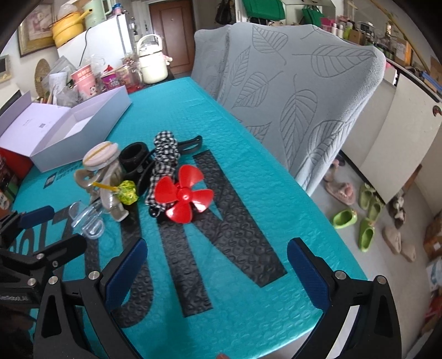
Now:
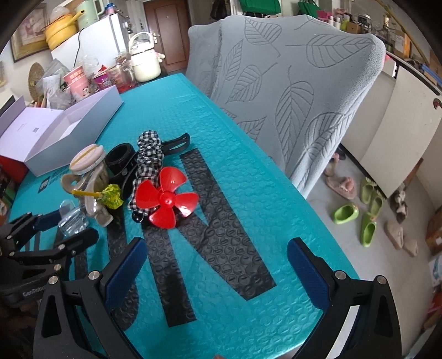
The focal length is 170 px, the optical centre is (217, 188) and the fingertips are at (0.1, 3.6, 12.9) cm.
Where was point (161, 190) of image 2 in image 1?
[179, 186]
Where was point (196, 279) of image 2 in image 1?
[212, 269]
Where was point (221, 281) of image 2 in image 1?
[236, 270]
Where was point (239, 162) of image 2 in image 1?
[250, 164]
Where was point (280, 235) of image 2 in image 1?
[289, 228]
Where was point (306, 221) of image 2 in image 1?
[312, 217]
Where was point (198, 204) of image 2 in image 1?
[213, 201]
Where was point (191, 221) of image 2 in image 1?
[206, 216]
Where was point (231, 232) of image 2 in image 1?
[245, 226]
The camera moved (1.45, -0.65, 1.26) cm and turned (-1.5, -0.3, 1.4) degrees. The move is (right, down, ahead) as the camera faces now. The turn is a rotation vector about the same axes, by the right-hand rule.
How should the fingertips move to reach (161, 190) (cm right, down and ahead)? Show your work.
Same point in image 1: (179, 186)
Lens distortion: too large to triangulate
Estimated depth ≈ 14.1 cm
Right of the camera ≈ -4.8 cm
Down from the camera ≈ 0.2 cm
From the fingertips = (right, down, depth) - fingertips = (-4.8, 0.2, 14.1) - (0.1, 3.6, 12.9) = (-4.9, -3.4, 1.2) cm
Is that point where the fingertips would close? no
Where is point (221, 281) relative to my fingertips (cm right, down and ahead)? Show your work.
Same point in image 1: (236, 270)
Lens distortion: too large to triangulate
Estimated depth ≈ 11.0 cm
Right of the camera ≈ 0.3 cm
Down from the camera ≈ 6.7 cm
From the fingertips = (right, down, depth) - fingertips = (0.3, 6.7, 11.0) - (0.1, 3.6, 12.9) = (0.2, 3.1, -1.9) cm
Is that point where the fingertips would close? no
